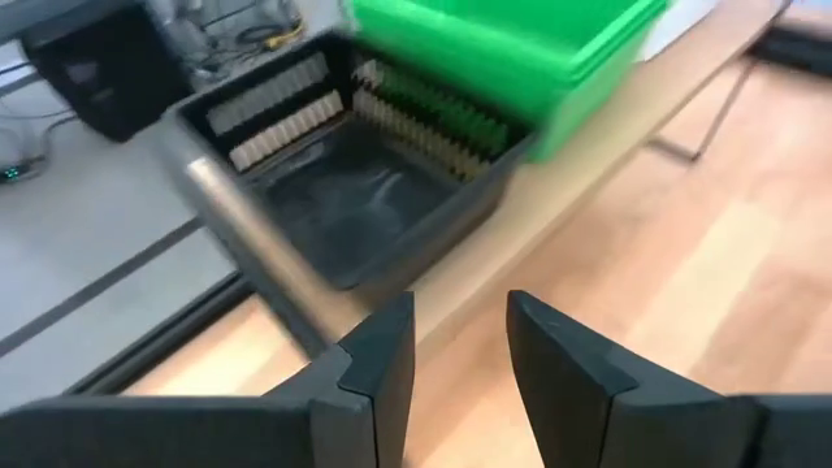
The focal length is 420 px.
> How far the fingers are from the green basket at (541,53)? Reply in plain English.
Roughly 12.6 cm.
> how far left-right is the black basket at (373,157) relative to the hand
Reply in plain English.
Looks like 3.9 cm left.
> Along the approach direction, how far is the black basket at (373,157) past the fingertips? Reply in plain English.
Roughly 16.1 cm ahead of the tips.
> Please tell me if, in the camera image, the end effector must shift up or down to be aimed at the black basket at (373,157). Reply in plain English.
The gripper should go up.
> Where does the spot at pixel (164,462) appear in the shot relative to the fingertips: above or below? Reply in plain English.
In the shot, the spot at pixel (164,462) is below the fingertips.
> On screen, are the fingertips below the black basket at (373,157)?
Yes.
